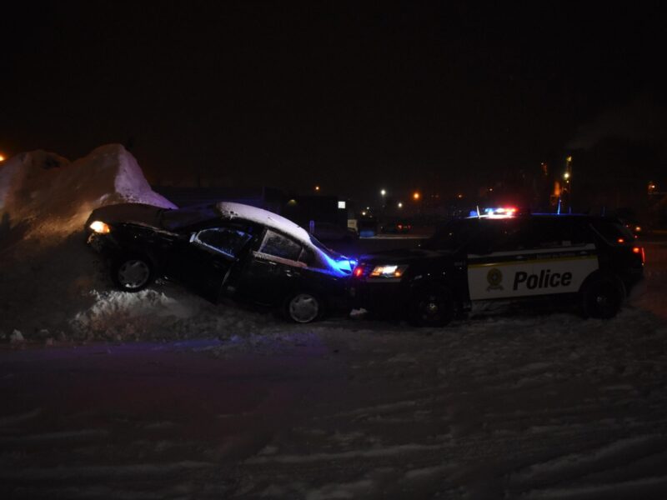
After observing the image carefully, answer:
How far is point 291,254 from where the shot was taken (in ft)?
30.5

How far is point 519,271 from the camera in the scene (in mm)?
8602

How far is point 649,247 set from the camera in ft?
82.6

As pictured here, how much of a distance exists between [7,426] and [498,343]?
5295 mm

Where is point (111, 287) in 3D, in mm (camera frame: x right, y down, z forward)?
(-3314, 566, 8766)

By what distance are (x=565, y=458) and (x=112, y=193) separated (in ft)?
30.6

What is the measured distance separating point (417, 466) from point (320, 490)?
0.69 meters

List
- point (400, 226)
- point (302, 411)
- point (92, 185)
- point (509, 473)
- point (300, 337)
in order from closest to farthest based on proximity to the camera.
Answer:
point (509, 473) < point (302, 411) < point (300, 337) < point (92, 185) < point (400, 226)

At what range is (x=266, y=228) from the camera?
923 cm

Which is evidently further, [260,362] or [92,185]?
[92,185]

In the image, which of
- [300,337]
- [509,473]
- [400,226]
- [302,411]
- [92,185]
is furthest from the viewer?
[400,226]

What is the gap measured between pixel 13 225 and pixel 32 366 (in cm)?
542

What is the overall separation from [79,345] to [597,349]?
20.3 ft

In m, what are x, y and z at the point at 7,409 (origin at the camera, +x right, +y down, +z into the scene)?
(-2.65, 1.30, 4.78)

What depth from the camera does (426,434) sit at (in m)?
4.37

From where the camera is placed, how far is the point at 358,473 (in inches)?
146

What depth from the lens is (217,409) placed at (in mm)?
4918

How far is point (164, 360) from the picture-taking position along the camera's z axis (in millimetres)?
6504

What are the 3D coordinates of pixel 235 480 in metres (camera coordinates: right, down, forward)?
(-0.61, 1.42, 3.63)

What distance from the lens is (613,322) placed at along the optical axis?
8.37 metres

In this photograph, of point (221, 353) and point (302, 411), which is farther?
point (221, 353)

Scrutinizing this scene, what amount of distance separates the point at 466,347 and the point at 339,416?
2.79m

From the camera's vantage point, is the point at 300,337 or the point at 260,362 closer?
the point at 260,362
